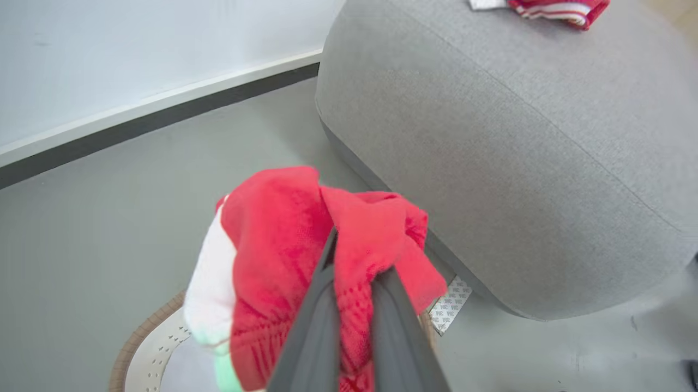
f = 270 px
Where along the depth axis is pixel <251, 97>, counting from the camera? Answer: 64.6 cm
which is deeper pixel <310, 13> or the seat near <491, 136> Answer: pixel <310, 13>
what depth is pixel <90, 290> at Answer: 37.2 cm
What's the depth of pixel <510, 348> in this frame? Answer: 48.7 cm
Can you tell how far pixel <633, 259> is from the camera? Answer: 26.3 cm
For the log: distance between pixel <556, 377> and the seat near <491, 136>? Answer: 49.8 cm
